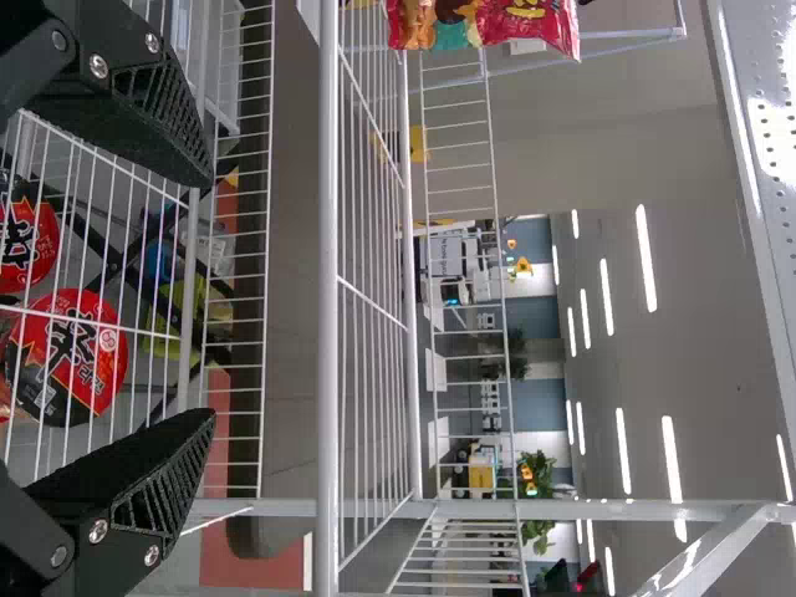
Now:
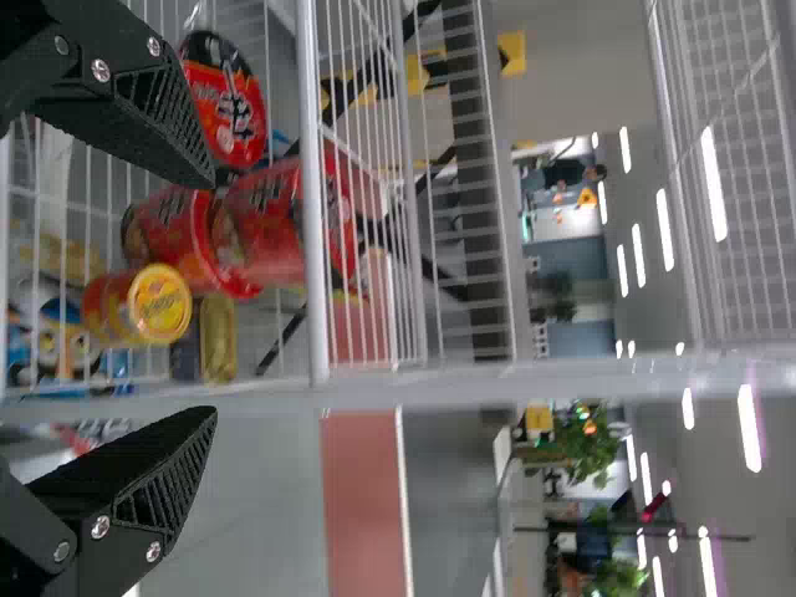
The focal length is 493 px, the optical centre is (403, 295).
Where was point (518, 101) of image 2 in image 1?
[482, 174]
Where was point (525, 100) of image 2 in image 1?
[489, 173]
